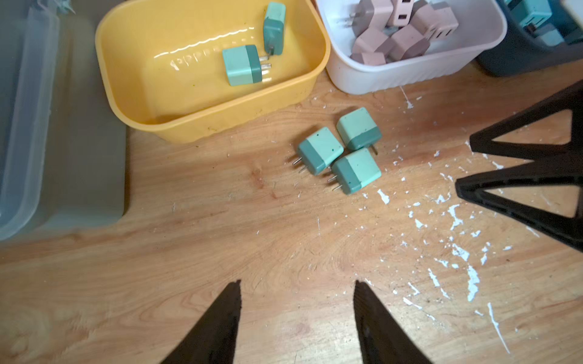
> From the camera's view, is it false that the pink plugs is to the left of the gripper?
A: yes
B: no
A
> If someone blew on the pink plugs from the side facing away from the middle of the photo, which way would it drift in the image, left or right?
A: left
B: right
A
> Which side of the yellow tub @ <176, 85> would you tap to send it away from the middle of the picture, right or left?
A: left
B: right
B
